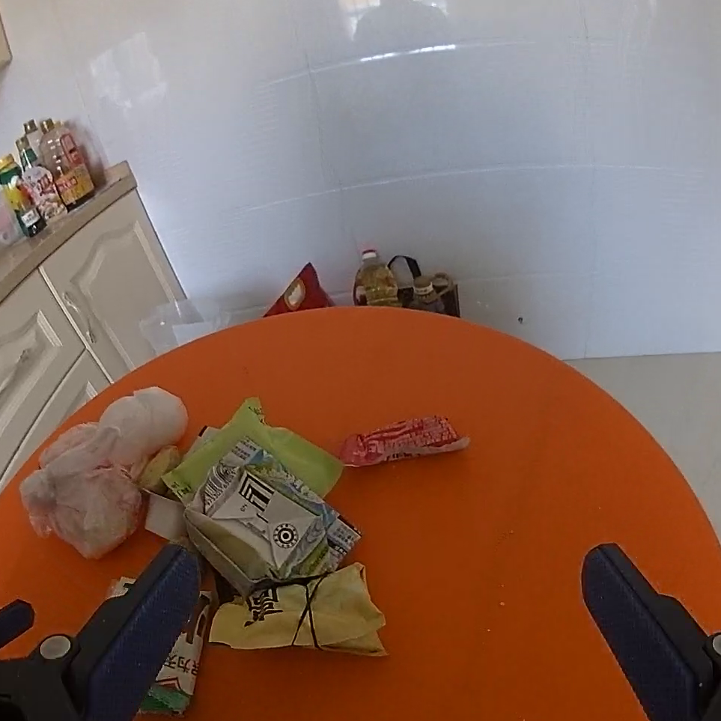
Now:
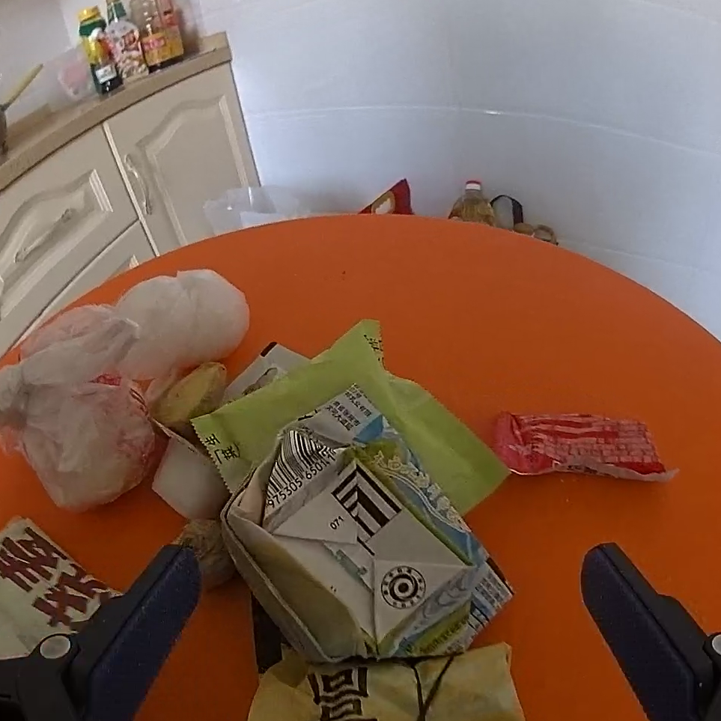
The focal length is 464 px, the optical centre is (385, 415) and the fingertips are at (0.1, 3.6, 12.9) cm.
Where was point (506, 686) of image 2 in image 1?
[358, 583]
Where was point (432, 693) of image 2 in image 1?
[313, 592]
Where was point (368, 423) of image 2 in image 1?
[255, 454]
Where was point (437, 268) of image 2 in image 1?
[306, 350]
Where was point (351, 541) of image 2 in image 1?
[253, 516]
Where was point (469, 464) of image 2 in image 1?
[321, 466]
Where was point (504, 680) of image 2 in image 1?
[357, 580]
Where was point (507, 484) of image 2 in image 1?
[348, 473]
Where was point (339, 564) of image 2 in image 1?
[249, 529]
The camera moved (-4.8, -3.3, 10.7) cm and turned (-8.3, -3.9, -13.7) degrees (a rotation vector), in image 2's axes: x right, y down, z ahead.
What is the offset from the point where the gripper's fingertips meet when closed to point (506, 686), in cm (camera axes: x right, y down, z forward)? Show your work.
Same point in image 1: (358, 583)
Lens distortion: too large to triangulate
Depth by eye ≈ 11.2 cm
Right of the camera ≈ 3.4 cm
Down from the camera ≈ 7.7 cm
Offset = (right, down, depth) - fingertips = (3.4, 7.7, 11.2) - (0.1, 3.6, 12.9) = (3.3, 4.1, -1.7) cm
Is that point where the fingertips would close? no
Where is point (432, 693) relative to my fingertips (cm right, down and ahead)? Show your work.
Same point in image 1: (313, 592)
Lens distortion: too large to triangulate
Depth by eye ≈ 11.2 cm
Right of the camera ≈ 1.3 cm
Down from the camera ≈ 7.7 cm
Offset = (right, down, depth) - fingertips = (1.3, 7.7, 11.2) - (0.1, 3.6, 12.9) = (1.2, 4.1, -1.7) cm
Is that point where the fingertips would close? no
